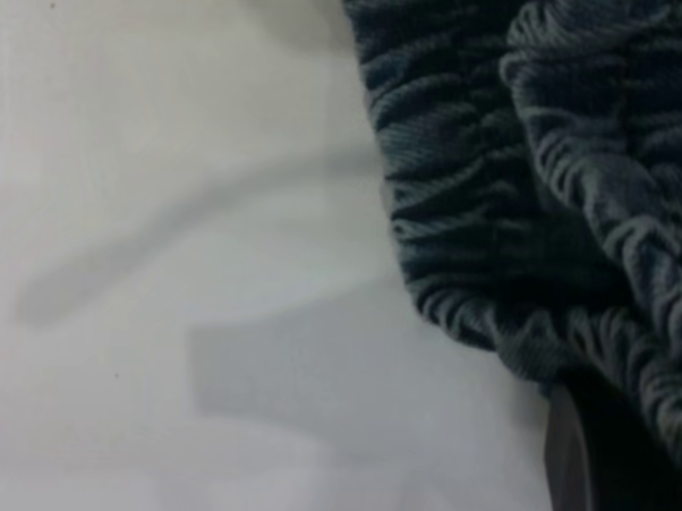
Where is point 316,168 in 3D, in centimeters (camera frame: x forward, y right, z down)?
(12.7, -0.4, -1.6)

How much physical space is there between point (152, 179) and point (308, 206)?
0.03 meters

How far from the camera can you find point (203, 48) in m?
0.12

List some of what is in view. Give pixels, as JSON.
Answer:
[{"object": "ruched band", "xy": [552, 211]}]

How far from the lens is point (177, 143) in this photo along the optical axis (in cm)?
12.5

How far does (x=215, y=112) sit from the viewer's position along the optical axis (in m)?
0.12

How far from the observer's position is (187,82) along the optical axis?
0.404 feet

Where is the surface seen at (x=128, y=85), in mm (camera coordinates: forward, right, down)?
(124, -37, -30)

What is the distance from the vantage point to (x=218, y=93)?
12.4 cm

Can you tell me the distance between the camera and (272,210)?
12.8 cm

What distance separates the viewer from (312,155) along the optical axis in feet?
0.41

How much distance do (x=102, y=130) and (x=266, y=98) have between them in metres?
0.03

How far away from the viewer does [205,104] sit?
124 mm
